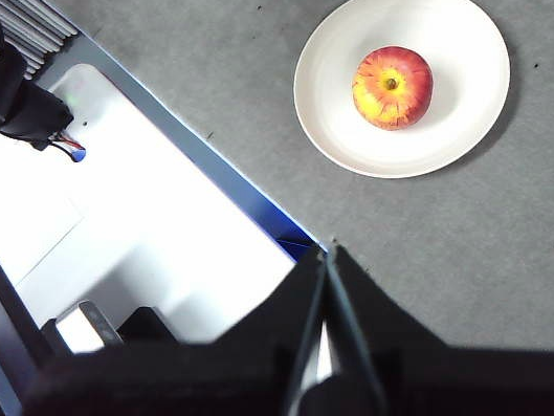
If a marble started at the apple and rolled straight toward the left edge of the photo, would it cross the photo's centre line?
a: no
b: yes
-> b
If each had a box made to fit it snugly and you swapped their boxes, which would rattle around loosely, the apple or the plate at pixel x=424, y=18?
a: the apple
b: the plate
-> a
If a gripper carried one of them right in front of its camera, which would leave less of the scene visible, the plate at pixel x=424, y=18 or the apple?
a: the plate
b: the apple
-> a
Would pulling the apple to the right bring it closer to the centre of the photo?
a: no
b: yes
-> a
